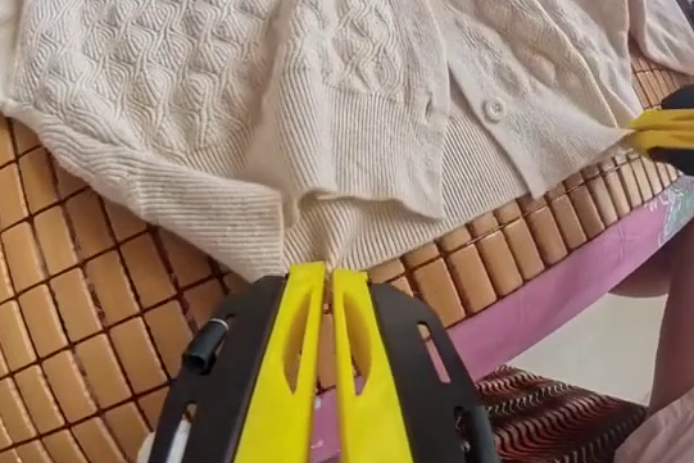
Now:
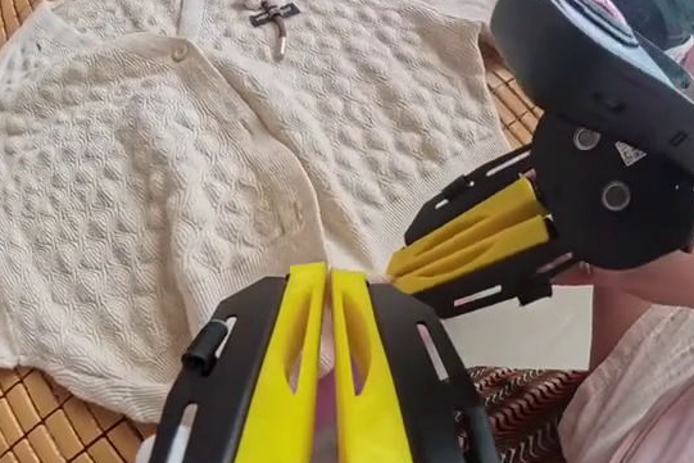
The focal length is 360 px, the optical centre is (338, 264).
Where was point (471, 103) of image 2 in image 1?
[611, 51]
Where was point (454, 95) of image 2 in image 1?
[598, 35]
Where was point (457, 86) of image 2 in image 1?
[600, 31]
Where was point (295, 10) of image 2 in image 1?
out of view
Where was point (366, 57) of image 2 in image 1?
out of view
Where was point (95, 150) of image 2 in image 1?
out of view
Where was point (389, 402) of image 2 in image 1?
moved
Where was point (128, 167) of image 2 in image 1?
out of view
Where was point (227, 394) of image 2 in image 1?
on the gripper
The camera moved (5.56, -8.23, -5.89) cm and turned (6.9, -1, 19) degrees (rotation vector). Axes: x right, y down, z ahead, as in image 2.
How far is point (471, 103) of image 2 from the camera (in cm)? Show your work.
Same point in image 1: (611, 51)
Lens distortion: too large to triangulate
Estimated depth ≈ 33.5 cm
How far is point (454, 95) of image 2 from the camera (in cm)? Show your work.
Same point in image 1: (598, 35)
Lens distortion: too large to triangulate
Estimated depth ≈ 33.6 cm
